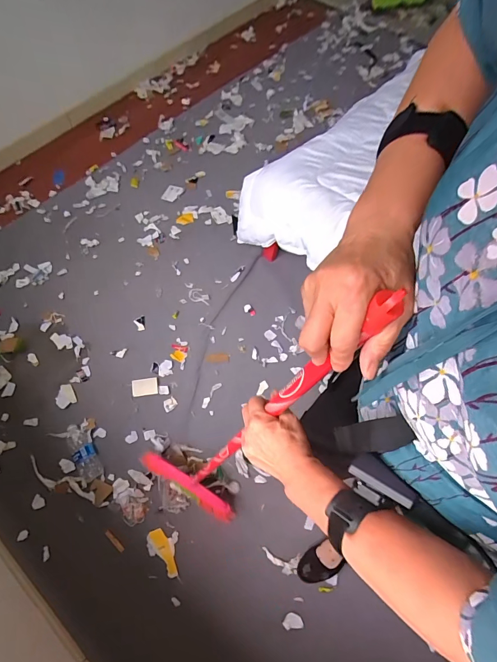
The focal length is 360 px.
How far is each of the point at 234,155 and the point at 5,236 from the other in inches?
45.35

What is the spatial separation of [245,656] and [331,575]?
0.35 meters

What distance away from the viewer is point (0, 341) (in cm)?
138.7

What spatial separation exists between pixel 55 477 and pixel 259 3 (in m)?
2.54

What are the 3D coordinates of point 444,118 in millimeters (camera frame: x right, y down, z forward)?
(155, -165, 335)

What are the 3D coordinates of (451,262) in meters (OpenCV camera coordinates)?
(0.120, -0.037, 0.235)

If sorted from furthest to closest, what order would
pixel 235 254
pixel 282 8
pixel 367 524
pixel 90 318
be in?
pixel 282 8 > pixel 235 254 > pixel 90 318 > pixel 367 524

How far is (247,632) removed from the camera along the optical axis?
0.97 metres

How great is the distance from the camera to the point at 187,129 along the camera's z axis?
6.462 feet

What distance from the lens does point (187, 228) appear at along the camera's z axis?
1.73m

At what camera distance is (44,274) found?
1.56 meters

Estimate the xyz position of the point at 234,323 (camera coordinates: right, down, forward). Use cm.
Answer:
(-6.6, -1.6, 150.6)

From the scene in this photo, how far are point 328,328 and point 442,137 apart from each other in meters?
0.18

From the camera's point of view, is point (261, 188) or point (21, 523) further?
point (261, 188)

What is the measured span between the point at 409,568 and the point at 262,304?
130.9cm

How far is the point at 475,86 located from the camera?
0.34 meters

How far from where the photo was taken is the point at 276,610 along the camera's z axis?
0.99 meters

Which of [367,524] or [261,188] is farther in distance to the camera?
[261,188]

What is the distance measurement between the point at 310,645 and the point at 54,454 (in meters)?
1.05

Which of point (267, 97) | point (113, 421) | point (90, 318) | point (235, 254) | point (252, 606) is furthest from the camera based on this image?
point (267, 97)

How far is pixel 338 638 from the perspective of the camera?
3.280ft

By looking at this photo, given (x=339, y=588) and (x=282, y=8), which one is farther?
(x=282, y=8)

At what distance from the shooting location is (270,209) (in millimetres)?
1359
